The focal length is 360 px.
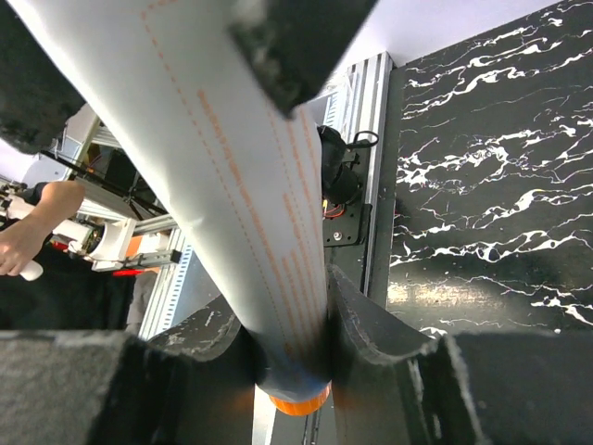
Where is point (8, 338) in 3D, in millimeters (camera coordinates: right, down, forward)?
(-28, 11, 34)

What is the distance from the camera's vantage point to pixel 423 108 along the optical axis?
60.3cm

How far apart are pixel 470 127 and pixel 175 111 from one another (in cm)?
56.8

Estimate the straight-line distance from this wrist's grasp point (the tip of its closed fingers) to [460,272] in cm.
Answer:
37.5

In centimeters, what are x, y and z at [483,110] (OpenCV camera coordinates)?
(27.0, -17.1, 53.1)

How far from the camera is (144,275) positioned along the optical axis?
103.8 cm

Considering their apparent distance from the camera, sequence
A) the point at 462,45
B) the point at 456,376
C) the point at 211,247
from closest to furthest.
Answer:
the point at 456,376
the point at 211,247
the point at 462,45

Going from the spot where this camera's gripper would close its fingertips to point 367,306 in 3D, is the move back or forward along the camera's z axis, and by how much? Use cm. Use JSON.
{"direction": "back", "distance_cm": 5.2}

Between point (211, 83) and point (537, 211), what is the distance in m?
0.484

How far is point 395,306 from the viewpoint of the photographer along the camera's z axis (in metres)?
0.497

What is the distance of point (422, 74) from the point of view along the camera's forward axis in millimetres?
635

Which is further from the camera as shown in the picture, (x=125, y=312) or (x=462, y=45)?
(x=125, y=312)

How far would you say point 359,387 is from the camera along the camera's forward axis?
6.3 cm

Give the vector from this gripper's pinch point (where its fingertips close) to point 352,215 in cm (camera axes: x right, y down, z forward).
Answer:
(8.7, -3.7, 44.2)

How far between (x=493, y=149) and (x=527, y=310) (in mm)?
223

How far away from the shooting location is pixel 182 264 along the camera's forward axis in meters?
0.864

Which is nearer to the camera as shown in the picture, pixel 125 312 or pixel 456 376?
pixel 456 376

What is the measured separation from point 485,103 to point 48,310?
119.1cm

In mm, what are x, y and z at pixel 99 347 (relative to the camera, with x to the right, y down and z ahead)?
(-19, 11, 34)

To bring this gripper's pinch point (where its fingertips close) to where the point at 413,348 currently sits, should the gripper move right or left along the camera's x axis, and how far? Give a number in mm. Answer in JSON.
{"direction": "right", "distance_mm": 23}

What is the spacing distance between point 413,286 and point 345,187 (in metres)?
0.184

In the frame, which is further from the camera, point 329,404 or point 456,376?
point 329,404

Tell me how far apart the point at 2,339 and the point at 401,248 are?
523mm

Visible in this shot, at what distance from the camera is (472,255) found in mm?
460

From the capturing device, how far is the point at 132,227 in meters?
1.083

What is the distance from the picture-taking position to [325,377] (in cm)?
11.3

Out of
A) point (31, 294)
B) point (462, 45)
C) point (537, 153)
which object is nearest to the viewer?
point (537, 153)
